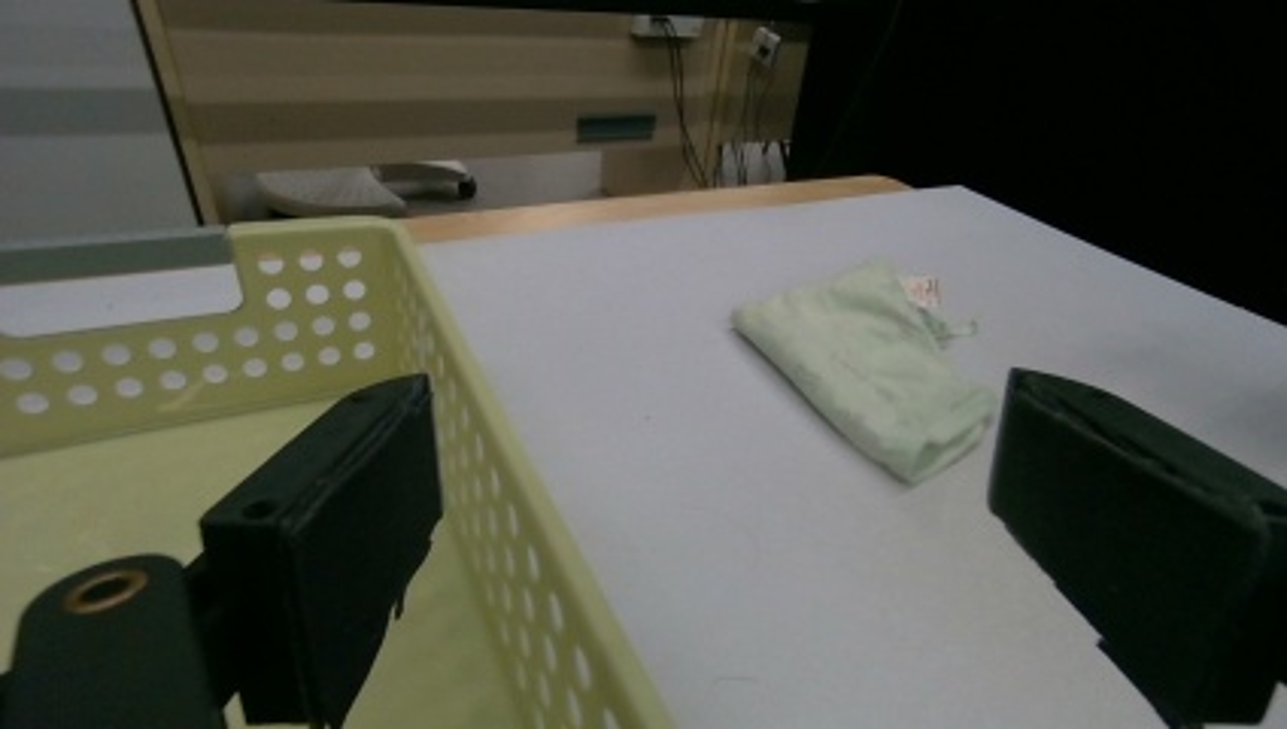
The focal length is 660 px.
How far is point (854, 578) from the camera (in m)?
0.254
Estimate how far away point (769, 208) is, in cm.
57.4
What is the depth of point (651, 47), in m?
1.542
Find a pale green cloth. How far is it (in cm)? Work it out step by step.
Pixel: (842, 332)
Edge pixels: (805, 288), (966, 449)
Apparent size = sqrt((966 - 805)^2 + (449 - 288)^2) = 228 px
Actual size: about 13.1 cm
Depth = focal length * actual size / apparent size = 660 * 13.1 / 228 = 37.9 cm
